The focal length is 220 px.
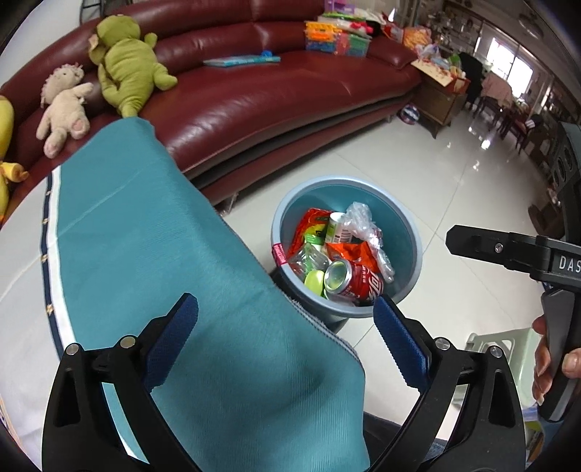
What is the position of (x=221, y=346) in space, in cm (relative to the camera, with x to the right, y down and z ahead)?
(-5.2, 9.3, 16.6)

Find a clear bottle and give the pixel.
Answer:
(308, 259)

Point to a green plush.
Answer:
(125, 65)

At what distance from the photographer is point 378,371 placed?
56.8 centimetres

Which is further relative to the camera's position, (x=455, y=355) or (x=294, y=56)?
(x=294, y=56)

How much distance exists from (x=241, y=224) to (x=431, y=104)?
1.603 m

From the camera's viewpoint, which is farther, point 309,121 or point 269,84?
point 309,121

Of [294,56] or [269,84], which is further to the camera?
[294,56]

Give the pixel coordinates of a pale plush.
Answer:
(63, 109)

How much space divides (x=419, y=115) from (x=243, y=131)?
1.556 m

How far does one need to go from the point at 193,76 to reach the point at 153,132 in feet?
1.578

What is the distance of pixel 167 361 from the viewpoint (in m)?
0.071

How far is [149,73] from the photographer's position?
47.8cm

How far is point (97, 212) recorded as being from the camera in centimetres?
22.8

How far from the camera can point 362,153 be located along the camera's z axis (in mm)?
1104

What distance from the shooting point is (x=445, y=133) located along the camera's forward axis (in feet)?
4.755

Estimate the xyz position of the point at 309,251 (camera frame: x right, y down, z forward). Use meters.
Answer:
(0.047, 0.027, 0.399)

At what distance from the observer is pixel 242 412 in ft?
0.455

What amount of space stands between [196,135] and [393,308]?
54.0 centimetres

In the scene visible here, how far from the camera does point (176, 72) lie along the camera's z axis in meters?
0.670
